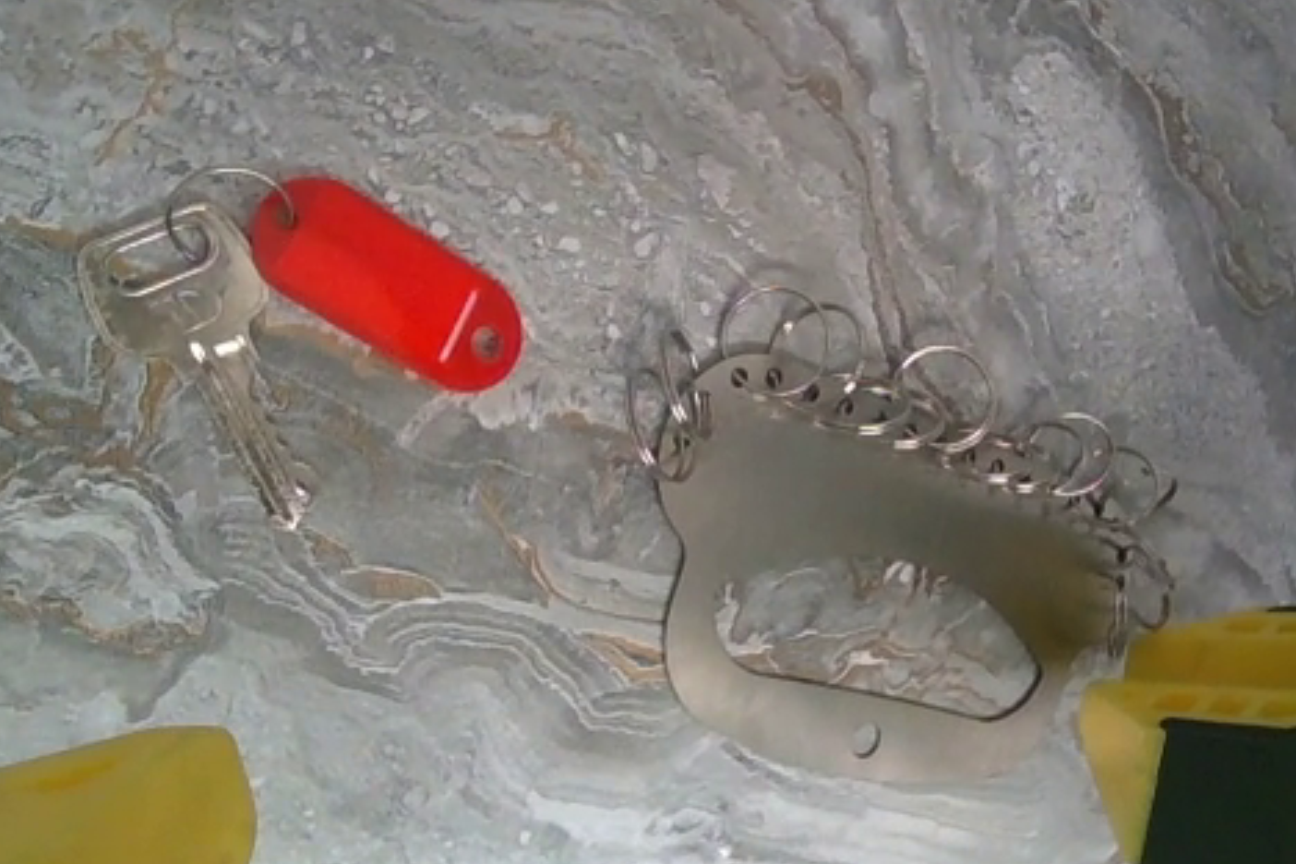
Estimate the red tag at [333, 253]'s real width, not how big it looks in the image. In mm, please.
21 millimetres
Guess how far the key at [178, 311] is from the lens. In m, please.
0.168 metres
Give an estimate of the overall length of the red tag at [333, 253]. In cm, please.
4.8 centimetres
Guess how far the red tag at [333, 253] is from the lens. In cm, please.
17.6 centimetres
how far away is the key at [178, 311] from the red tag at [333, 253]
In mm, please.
25 millimetres
